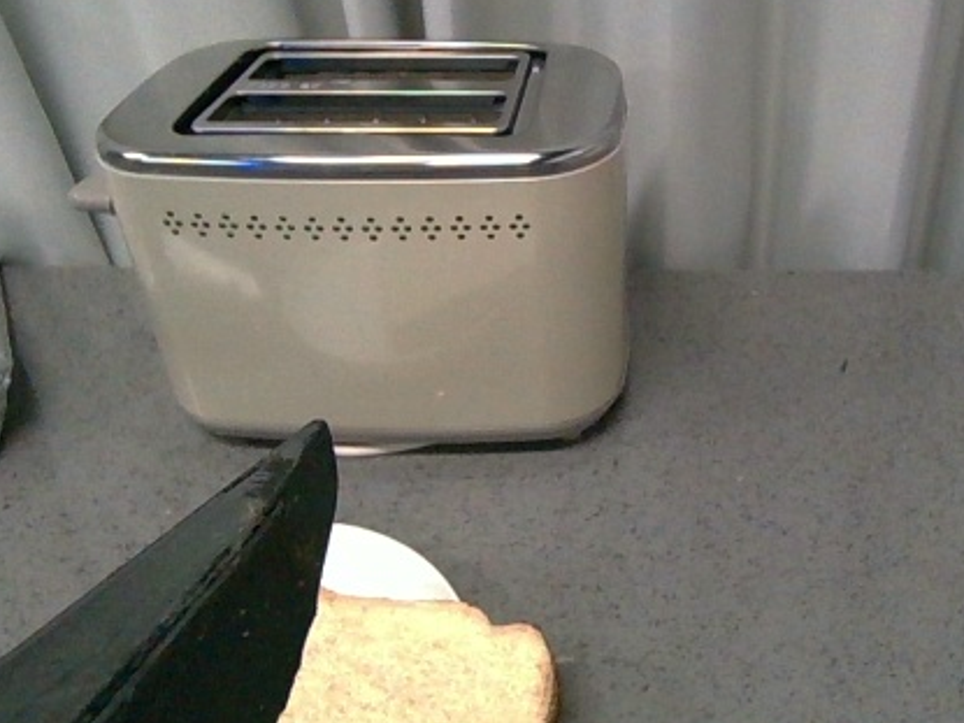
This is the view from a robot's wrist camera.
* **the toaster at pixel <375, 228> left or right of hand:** left
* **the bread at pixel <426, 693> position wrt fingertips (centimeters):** left 8.3, then down 25.5, then forward 14.0
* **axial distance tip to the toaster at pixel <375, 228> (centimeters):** 29.3
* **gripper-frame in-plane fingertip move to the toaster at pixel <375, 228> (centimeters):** left 12.2, then down 13.8
